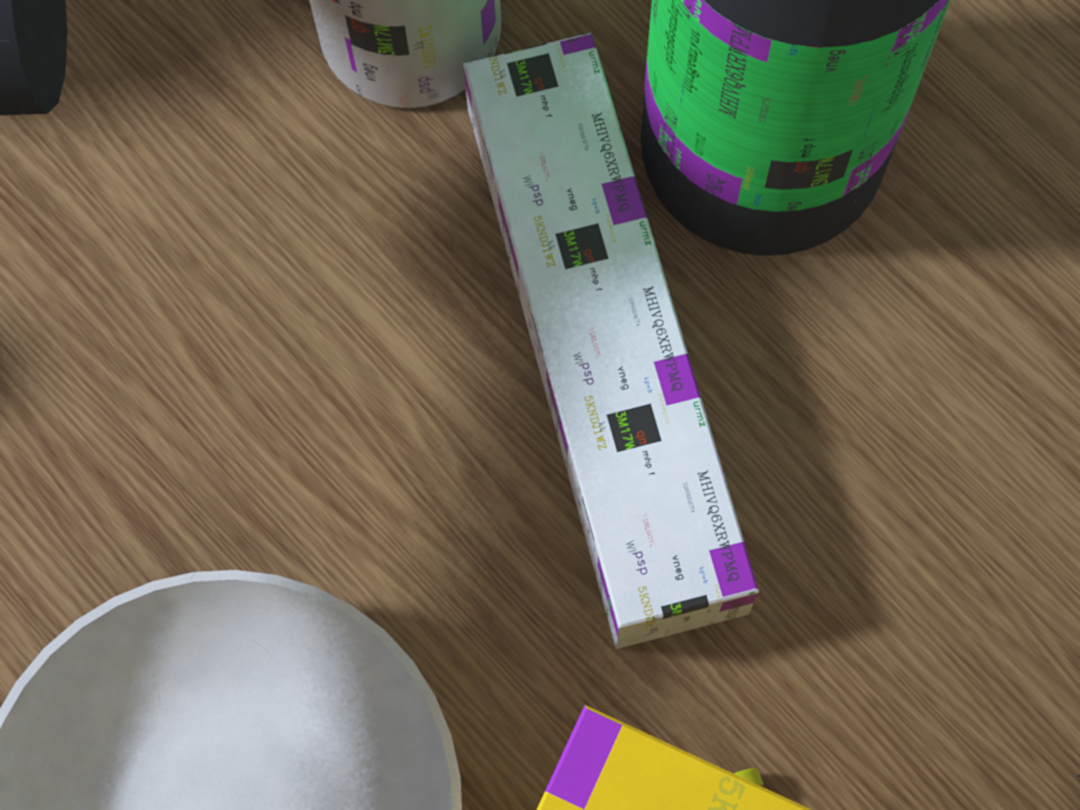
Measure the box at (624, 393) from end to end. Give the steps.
True size ≈ 20.4 cm
Edges: (530, 48), (689, 629)
Apparent size = √((689 - 530)² + (629 - 48)²) = 602 px
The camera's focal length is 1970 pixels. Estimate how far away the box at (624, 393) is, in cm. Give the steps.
Depth = focal length × true size / apparent size = 1970 × 20.4 / 602 = 66.8 cm
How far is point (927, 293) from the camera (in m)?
0.685
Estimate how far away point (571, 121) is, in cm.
66.4
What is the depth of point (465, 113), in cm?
70.8
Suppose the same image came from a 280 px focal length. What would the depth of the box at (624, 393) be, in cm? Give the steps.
Depth = focal length × true size / apparent size = 280 × 20.4 / 602 = 9.5 cm
